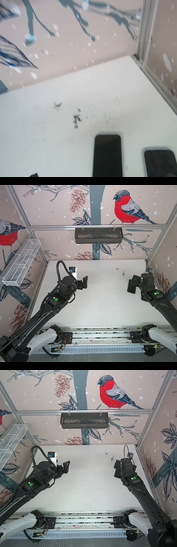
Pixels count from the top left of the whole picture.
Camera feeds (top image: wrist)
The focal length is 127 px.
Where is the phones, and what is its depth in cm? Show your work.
Pixel: (106, 168)
Opposite edges: (92, 169), (122, 169)
Size in the image = 122 - 92 = 30 px
Actual size ≈ 7.1 cm
Distance from the camera = focal length × actual size / size in the image = 127 × 7.1 / 30 = 30.1 cm
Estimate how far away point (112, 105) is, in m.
0.411
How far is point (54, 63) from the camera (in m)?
0.495
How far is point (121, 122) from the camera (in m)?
0.376
